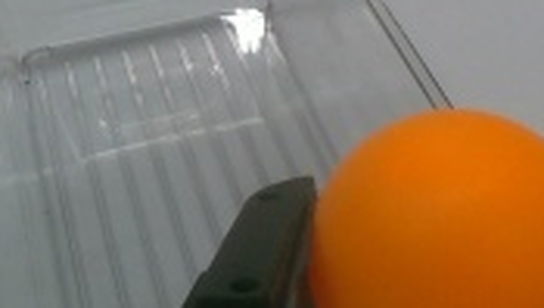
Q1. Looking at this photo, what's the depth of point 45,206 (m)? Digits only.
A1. 0.223

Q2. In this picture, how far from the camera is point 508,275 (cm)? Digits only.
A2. 6.4

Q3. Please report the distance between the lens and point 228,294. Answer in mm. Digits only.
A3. 73

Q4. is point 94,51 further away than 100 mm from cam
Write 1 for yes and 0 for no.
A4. 1

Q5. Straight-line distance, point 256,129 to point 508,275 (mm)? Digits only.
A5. 179

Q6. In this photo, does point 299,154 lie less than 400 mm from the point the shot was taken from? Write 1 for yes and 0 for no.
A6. 1

